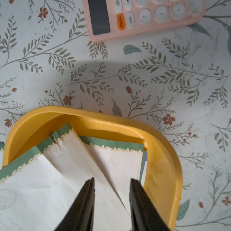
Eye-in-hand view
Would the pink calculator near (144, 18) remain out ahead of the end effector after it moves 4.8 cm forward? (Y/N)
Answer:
Y
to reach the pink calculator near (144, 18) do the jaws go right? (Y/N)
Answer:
Y
